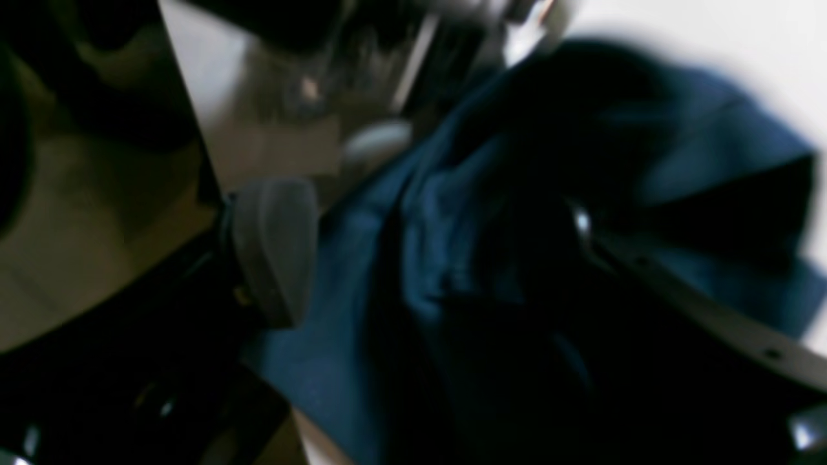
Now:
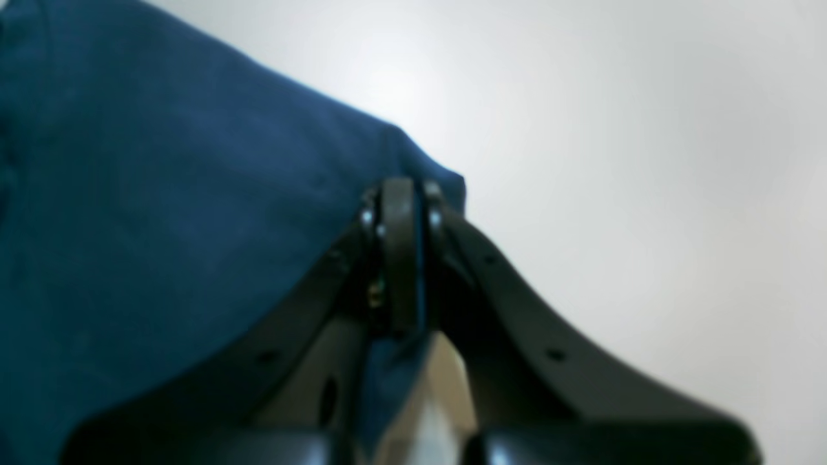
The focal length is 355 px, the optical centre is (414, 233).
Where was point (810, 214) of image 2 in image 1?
out of view
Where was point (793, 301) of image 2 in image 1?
out of view
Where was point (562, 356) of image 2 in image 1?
on the gripper
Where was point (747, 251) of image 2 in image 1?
out of view
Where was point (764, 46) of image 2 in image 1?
out of view
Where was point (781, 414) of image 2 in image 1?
out of view
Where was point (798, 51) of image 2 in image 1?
out of view
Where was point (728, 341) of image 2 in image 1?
out of view
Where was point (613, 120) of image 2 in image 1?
out of view
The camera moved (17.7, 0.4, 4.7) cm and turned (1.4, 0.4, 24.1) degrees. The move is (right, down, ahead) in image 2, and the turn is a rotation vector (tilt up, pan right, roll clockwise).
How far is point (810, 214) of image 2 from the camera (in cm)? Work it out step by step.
Match in image 1: out of view, so can't triangulate
Depth ~ 14.7 cm
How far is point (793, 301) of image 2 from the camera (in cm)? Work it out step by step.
Match in image 1: out of view, so can't triangulate
Depth ~ 13.9 cm
